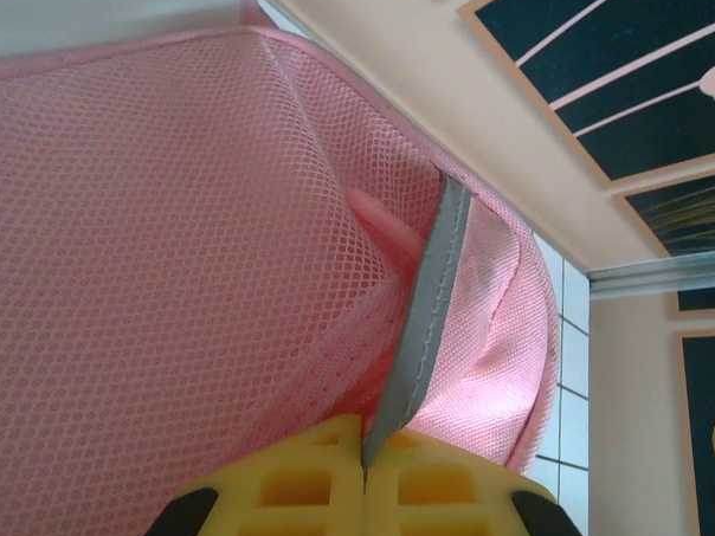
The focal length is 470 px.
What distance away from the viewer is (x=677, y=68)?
0.42 meters

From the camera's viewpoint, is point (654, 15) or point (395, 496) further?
point (654, 15)

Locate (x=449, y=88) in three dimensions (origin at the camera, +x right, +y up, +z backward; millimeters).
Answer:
(95, 187, -487)

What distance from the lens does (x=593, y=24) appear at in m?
0.40

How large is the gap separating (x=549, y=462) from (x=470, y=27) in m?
0.52

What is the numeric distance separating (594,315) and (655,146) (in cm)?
38.9

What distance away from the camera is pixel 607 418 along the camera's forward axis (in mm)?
748

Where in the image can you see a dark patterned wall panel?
[639, 79]

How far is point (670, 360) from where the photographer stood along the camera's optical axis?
2.371 feet

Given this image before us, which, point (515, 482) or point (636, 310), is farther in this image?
point (636, 310)

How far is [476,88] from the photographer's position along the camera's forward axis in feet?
1.58

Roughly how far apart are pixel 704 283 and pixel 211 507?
863mm

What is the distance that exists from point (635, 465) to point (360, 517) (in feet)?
2.65

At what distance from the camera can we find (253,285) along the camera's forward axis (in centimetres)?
14.1

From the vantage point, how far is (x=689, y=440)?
0.67 meters

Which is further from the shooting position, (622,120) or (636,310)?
(636,310)

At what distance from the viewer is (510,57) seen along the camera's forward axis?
0.44 m

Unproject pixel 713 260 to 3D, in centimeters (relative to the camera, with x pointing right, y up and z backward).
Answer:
(53.8, 1.1, -70.6)
